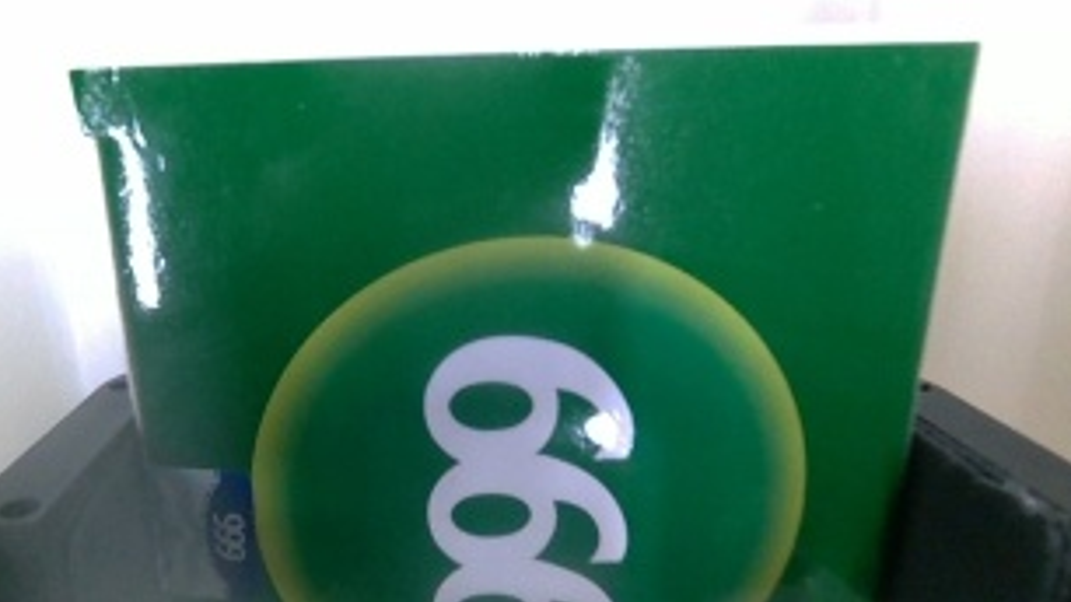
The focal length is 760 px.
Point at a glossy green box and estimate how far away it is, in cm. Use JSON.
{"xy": [537, 250], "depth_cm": 6.8}
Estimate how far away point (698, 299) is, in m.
0.069
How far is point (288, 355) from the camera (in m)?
0.072
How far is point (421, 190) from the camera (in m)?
0.067
